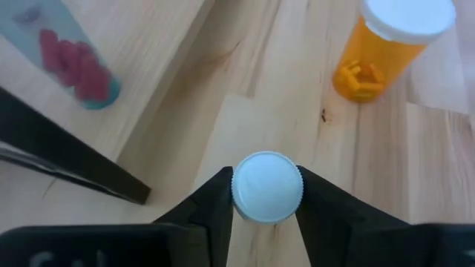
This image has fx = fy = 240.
To slide the small yellow bottle at x=399, y=24 horizontally in the image until it touches the white cap at x=268, y=182, which way does the small yellow bottle at x=399, y=24 move, left or right?
Answer:
left
From the camera's view, a person staring at the white cap at x=268, y=182 hears 'look at the small yellow bottle at x=399, y=24'. Which way do they turn, left or right?
Answer:
right
If this photo were turned upside down, which would then appear higher in it: the small yellow bottle at x=399, y=24 or the white cap at x=268, y=182?
Answer:
the white cap
